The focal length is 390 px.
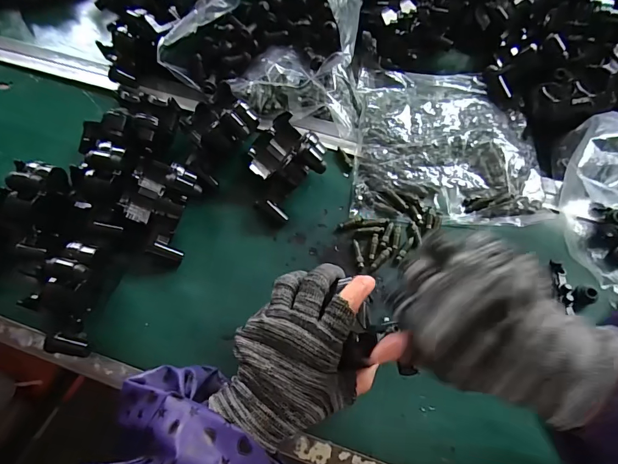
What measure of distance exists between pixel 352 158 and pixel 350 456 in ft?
0.920

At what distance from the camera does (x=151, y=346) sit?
0.346 metres

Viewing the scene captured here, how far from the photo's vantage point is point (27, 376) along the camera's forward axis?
88.8cm

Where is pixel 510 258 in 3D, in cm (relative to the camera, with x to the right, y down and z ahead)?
(10.8, 1.4, 20.9)

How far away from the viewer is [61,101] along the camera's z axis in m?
0.509

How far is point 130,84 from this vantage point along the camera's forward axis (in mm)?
459

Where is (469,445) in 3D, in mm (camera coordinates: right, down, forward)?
(126, 168, 307)

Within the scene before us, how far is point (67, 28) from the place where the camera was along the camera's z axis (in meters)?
0.561

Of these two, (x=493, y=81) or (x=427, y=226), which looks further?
(x=493, y=81)

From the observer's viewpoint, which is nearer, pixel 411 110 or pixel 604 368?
pixel 604 368

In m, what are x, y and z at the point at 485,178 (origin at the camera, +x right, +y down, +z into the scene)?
(0.179, -0.054, 0.395)

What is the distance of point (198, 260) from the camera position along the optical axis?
14.81 inches

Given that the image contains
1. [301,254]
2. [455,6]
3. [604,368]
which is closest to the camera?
[604,368]

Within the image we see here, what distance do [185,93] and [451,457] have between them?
0.475 m

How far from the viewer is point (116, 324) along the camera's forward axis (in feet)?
1.133

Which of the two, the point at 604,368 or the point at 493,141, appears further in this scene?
the point at 493,141

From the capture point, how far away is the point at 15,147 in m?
0.482

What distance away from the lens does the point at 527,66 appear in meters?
0.438

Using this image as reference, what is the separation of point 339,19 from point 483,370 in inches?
13.12

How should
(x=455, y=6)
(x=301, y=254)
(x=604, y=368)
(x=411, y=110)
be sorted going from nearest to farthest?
1. (x=604, y=368)
2. (x=301, y=254)
3. (x=411, y=110)
4. (x=455, y=6)

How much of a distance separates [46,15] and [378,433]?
0.679m

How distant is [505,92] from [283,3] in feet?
0.894

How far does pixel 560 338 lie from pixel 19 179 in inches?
16.84
